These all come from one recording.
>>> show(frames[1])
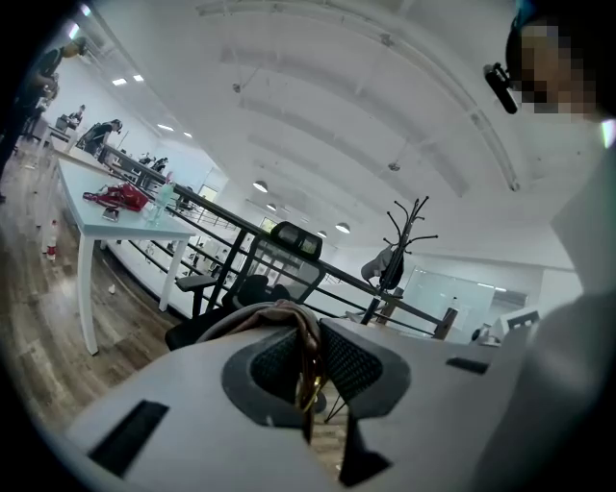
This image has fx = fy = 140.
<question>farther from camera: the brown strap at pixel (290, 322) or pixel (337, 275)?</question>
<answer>It's pixel (337, 275).</answer>
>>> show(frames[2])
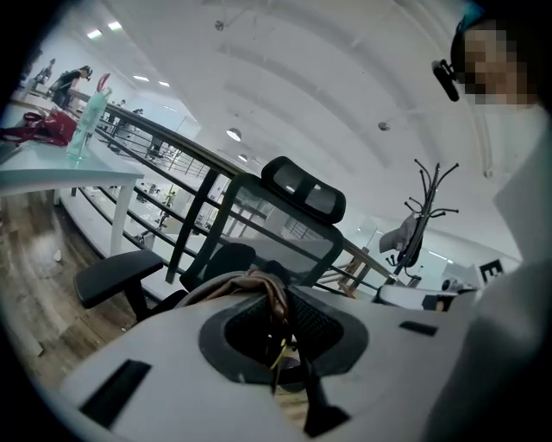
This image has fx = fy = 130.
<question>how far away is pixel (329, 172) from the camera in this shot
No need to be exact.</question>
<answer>Estimated at 4.2 m.</answer>
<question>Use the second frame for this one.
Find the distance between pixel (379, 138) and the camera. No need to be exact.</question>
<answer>Maybe 2.1 m.</answer>
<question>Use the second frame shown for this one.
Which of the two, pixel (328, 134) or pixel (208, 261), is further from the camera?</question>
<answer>The more distant is pixel (328, 134).</answer>
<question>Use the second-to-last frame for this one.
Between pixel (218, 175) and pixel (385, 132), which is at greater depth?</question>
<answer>Probably pixel (218, 175).</answer>
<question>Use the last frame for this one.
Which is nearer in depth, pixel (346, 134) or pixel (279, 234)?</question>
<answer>pixel (279, 234)</answer>
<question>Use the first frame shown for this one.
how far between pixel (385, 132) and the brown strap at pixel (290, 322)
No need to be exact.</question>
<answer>Straight line: 3.1 m.</answer>
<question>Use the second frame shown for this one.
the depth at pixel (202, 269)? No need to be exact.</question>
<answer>About 0.4 m.</answer>
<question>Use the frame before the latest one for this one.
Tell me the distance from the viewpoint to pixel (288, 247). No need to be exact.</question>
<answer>That's 0.9 m.</answer>
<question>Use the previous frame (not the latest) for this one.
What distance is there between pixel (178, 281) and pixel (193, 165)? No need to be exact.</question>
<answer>My estimate is 6.0 m.</answer>
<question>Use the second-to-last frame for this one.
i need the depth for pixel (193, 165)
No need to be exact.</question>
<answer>That's 4.1 m.</answer>
